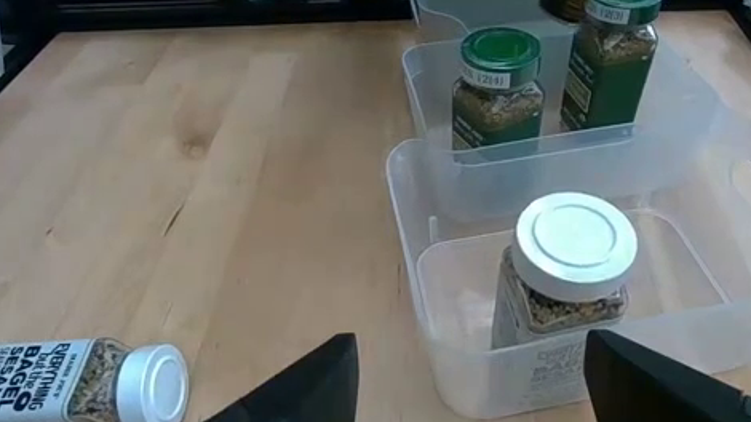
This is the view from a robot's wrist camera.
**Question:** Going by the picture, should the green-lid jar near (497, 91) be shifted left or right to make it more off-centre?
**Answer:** right

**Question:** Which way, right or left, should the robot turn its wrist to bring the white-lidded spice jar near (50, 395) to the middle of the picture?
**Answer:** left

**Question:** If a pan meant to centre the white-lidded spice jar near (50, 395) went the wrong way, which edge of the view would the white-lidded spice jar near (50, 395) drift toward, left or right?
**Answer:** left

